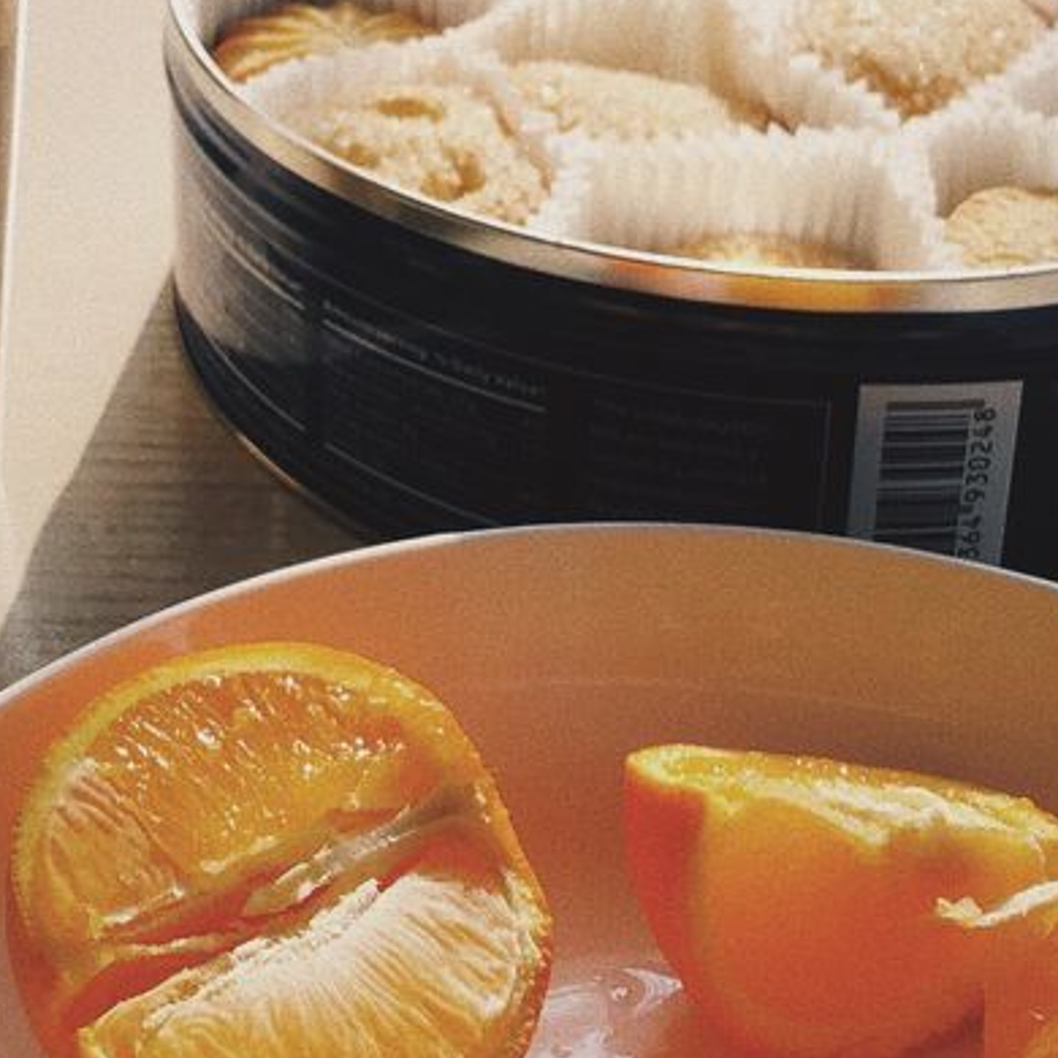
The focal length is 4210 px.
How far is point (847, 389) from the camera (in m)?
0.528
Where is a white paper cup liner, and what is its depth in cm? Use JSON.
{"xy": [679, 42], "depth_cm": 64.6}
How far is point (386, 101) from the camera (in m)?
0.619
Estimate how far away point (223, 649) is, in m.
0.498
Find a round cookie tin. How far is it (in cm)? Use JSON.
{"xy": [845, 172], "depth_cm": 59.8}
